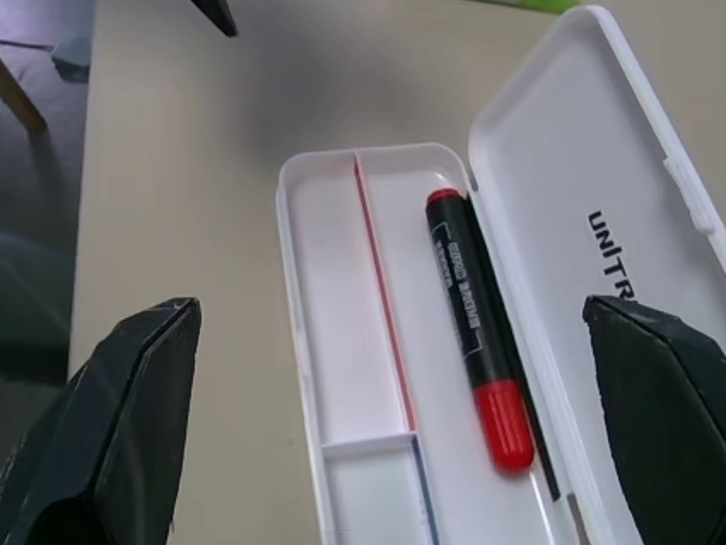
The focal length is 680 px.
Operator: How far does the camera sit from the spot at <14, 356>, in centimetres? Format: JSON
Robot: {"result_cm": 44.0}
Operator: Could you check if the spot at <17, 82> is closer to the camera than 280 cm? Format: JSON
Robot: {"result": true}
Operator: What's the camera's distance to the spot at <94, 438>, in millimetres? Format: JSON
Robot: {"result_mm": 80}
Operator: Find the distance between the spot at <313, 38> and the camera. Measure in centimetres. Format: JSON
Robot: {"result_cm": 35.7}
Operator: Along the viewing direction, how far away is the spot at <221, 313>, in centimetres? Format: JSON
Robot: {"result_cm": 27.2}
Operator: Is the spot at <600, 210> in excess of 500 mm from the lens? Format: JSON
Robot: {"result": false}
